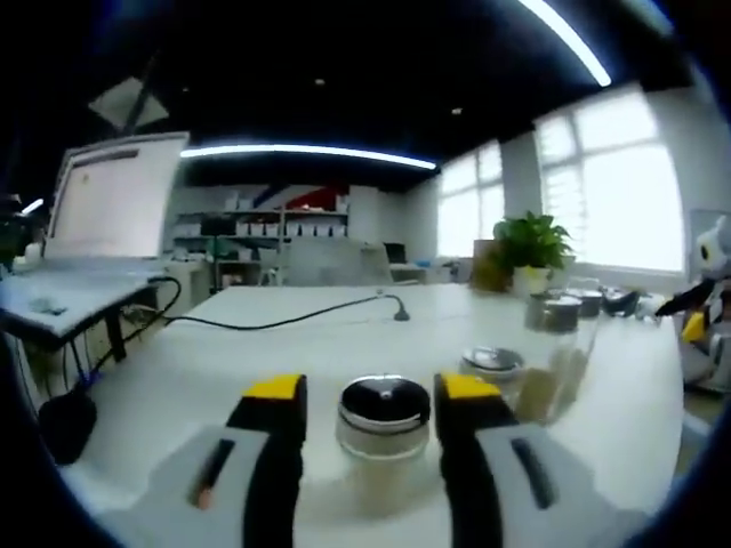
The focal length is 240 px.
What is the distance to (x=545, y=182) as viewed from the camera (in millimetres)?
2114

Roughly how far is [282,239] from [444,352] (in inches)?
194.09

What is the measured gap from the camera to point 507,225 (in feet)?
2.94

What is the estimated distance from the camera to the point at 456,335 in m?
0.45

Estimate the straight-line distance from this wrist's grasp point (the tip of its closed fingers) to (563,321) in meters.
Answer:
0.16

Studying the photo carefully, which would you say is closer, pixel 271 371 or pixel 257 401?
pixel 257 401

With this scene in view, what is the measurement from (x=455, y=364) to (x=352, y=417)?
0.897ft

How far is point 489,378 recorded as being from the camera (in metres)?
0.12

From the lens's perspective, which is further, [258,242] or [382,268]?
[258,242]

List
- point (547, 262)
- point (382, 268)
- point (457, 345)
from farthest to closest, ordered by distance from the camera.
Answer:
point (382, 268) → point (547, 262) → point (457, 345)

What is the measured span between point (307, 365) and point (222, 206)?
5420mm

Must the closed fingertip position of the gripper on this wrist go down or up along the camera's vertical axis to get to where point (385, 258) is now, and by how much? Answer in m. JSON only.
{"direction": "up", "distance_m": 0.158}

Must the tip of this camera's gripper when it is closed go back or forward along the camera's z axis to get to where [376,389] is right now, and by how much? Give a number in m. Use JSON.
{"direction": "back", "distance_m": 0.020}

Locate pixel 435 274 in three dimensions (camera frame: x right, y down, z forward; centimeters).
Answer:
(89.7, 5.3, 325.8)

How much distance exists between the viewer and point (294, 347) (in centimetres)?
36.5

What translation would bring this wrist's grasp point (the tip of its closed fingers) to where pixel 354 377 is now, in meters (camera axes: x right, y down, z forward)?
(-0.019, 0.086, 0.159)

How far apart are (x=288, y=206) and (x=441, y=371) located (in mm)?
5211

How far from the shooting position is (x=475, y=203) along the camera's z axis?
3448 mm

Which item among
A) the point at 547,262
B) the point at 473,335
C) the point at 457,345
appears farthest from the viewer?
the point at 547,262

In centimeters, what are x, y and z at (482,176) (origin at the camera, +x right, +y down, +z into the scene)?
(174.1, -148.1, 324.7)

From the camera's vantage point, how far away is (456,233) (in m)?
3.98

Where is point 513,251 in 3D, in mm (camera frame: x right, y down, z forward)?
(594, -80, 871)

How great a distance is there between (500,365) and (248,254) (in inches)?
209.73

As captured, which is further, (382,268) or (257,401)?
(382,268)

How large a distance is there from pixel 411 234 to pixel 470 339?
5247 mm

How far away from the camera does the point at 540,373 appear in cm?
14.9

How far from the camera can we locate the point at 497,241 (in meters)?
0.95
